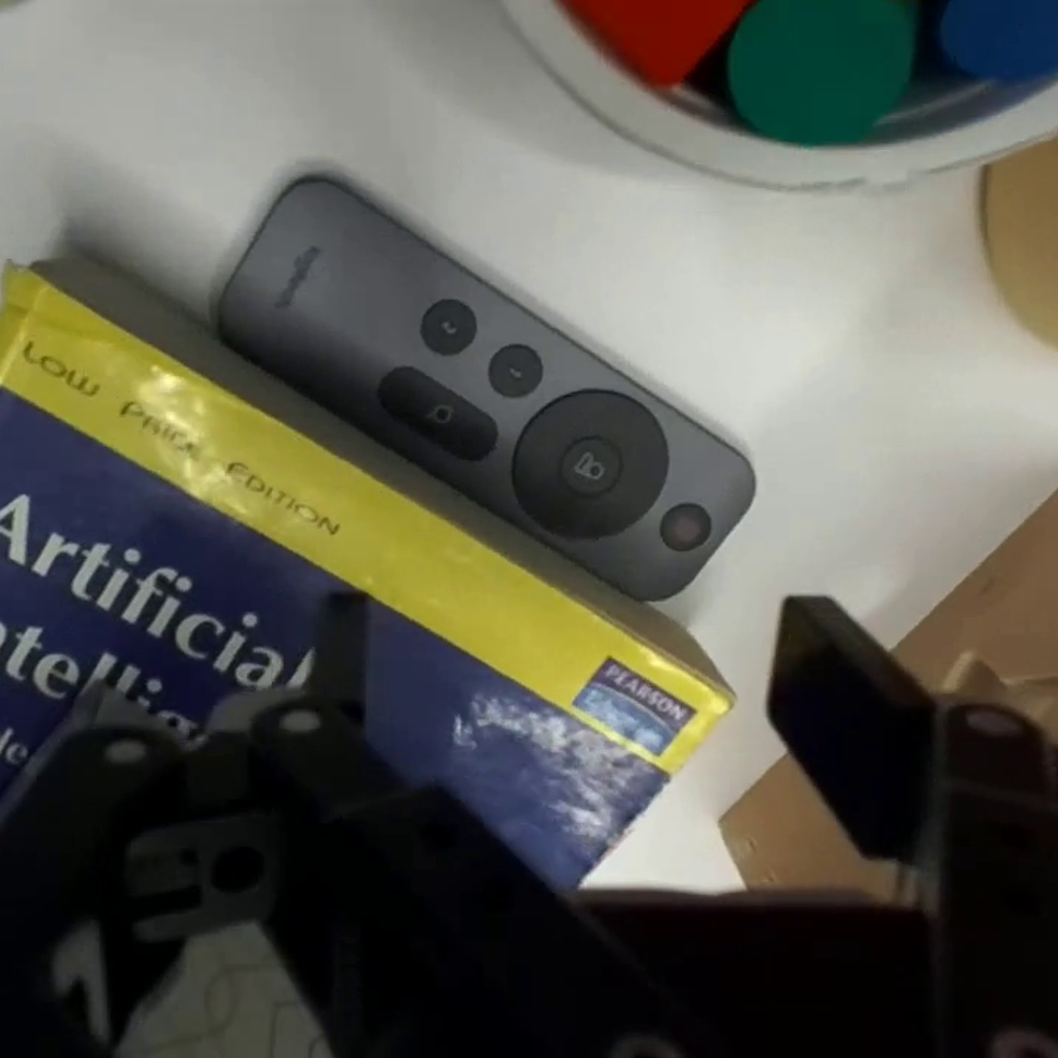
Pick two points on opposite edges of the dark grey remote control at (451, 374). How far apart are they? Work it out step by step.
Physical size ≈ 14.1 cm
Endpoints: (251, 238), (713, 552)
Apparent size = √((713 - 251)² + (552 - 238)²) = 559 px
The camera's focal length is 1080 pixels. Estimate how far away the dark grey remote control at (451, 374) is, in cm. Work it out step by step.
Distance from the camera = focal length × physical size / apparent size = 1080 × 14.1 / 559 = 27.2 cm
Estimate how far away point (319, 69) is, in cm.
24.4
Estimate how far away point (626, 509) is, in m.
0.275
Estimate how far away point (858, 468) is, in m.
0.277
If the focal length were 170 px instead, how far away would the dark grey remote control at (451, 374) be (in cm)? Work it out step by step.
Distance from the camera = focal length × physical size / apparent size = 170 × 14.1 / 559 = 4.3 cm
